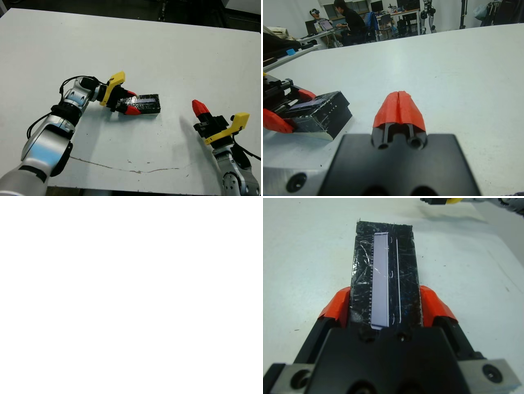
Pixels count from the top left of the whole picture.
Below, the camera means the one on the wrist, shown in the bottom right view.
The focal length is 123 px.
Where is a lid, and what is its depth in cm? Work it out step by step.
Position in the image: (385, 251)
Edges: (352, 275), (417, 275)
Apparent size = 417 - 352 = 65 px
Real size ≈ 6.2 cm
Depth = focal length × real size / apparent size = 123 × 6.2 / 65 = 11.7 cm
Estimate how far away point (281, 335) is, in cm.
10.4
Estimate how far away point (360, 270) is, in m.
0.12
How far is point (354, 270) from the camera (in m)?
0.12
